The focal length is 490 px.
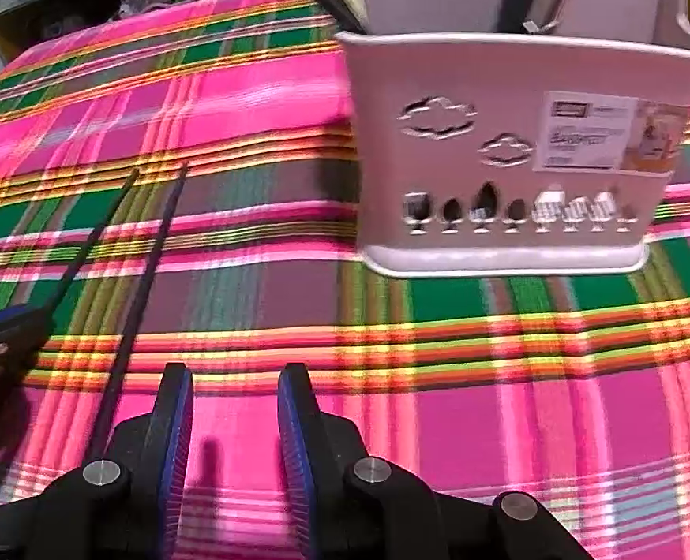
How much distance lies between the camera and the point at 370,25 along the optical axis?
0.173 metres

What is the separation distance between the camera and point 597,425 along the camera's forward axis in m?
0.166

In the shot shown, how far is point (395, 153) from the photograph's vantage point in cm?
17.3

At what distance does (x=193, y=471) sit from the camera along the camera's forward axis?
168mm

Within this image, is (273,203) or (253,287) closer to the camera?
(253,287)

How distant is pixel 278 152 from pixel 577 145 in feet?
0.579

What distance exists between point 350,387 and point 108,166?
231mm

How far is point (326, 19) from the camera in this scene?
41.2cm

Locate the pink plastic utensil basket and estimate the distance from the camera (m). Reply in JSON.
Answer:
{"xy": [518, 140], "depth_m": 0.164}

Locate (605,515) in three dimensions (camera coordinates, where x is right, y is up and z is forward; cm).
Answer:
(10.1, -8.4, 14.5)

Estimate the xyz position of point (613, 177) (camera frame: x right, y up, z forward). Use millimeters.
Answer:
(112, 38, 173)

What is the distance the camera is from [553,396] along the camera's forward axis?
0.576 ft

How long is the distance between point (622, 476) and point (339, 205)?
0.186m

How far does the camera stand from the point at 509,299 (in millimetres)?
205

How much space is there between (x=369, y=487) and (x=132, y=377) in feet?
0.499

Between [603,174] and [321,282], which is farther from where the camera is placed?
[321,282]

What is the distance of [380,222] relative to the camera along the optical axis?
0.207 m

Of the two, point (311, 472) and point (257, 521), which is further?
point (257, 521)
